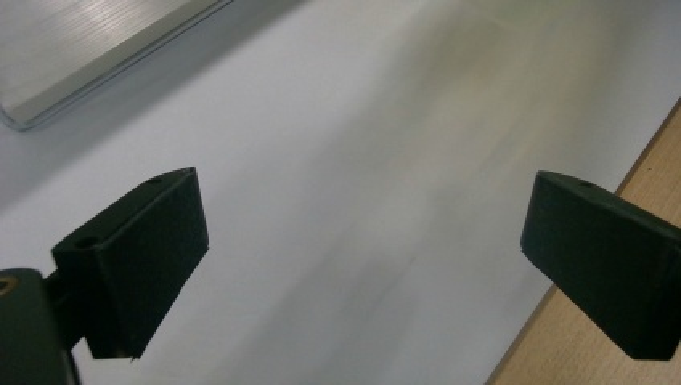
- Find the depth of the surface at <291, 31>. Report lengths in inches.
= 9
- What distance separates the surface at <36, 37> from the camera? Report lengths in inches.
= 8
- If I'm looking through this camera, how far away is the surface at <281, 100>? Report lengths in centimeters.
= 19
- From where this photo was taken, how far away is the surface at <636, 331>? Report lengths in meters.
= 0.07
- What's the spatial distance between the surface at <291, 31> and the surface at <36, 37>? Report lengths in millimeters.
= 157
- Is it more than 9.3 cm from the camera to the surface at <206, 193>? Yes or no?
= yes
